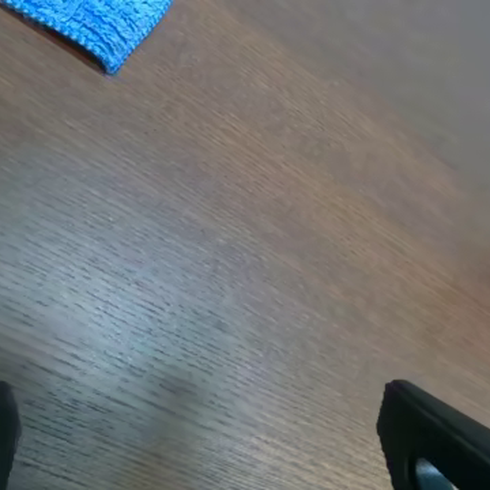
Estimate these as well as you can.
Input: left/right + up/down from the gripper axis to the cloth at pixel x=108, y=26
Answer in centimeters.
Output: 3.8 left, 7.5 up
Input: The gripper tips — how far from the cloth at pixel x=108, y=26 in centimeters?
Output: 14.1
